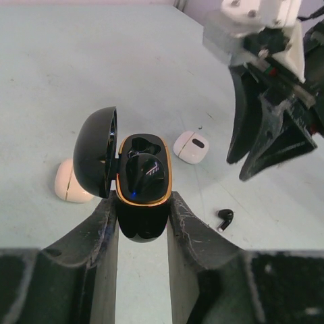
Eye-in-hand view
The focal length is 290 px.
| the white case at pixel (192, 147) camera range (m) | 0.398 |
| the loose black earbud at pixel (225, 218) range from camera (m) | 0.353 |
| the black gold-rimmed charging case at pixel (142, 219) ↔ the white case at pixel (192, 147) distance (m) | 0.292 |
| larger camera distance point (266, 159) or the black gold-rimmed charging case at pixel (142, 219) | point (266, 159) |
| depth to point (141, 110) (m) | 0.460 |
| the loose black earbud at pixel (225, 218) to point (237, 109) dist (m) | 0.137 |
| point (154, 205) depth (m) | 0.110 |
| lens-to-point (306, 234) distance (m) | 0.385 |
